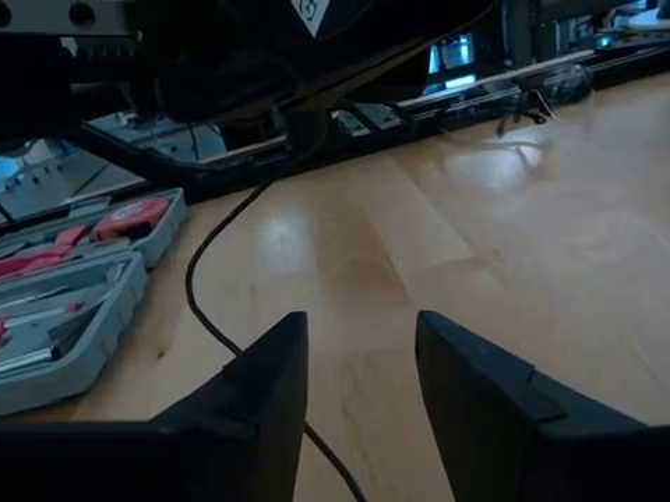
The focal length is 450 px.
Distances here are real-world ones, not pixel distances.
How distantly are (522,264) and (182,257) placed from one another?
0.241 metres

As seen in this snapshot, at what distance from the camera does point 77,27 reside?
116 mm

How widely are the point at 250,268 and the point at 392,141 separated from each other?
0.713 feet

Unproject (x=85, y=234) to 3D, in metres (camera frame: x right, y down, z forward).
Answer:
(-0.228, -0.015, 0.404)

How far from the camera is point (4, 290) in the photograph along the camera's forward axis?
30.4cm

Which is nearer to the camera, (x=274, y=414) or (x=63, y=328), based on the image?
(x=274, y=414)

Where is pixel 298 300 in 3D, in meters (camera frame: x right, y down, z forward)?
(-0.021, 0.028, 0.253)

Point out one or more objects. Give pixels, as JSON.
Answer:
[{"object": "cord", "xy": [190, 280]}]

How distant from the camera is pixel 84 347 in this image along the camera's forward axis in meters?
0.215

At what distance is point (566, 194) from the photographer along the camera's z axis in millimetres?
286

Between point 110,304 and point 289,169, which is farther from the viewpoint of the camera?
point 289,169

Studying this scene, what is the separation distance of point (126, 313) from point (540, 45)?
2.374 m

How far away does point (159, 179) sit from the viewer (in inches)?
17.40

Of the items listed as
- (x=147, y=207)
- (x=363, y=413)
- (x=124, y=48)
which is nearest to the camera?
(x=124, y=48)

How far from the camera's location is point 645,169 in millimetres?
290

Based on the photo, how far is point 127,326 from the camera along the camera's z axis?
272 mm

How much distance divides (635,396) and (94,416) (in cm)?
22.3

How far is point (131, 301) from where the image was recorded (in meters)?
0.271
